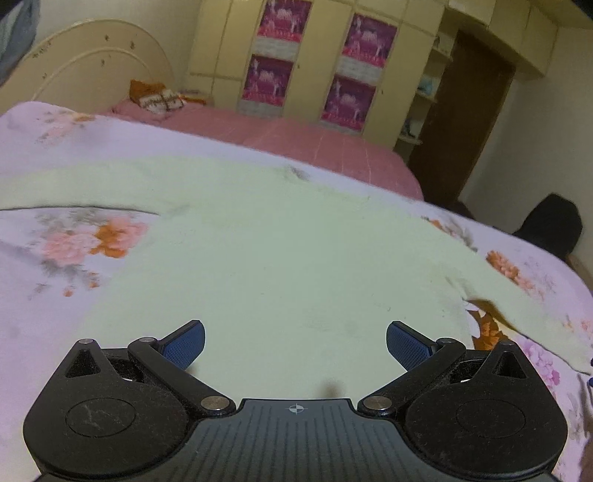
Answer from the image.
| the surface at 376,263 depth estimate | 27 centimetres. |
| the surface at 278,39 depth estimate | 182 centimetres. |
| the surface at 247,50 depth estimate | 189 centimetres. |
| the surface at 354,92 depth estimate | 207 centimetres. |
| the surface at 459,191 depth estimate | 301 centimetres. |
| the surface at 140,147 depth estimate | 35 centimetres. |
